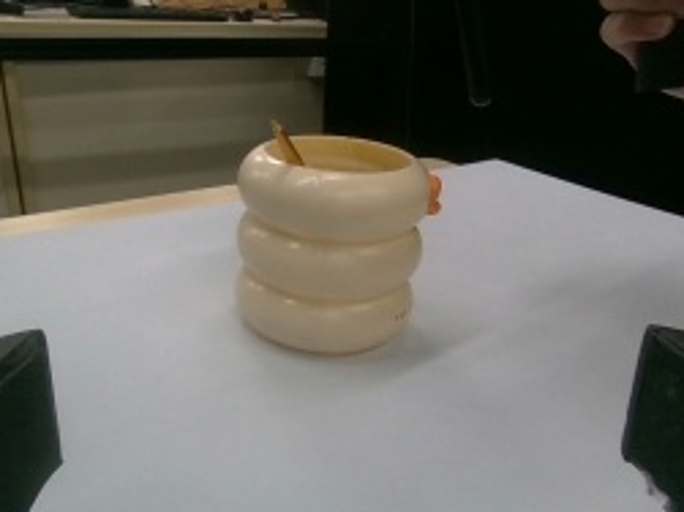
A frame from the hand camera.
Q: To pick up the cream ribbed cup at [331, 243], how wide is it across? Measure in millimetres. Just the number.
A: 96
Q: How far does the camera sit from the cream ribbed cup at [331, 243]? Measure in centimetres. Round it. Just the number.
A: 29
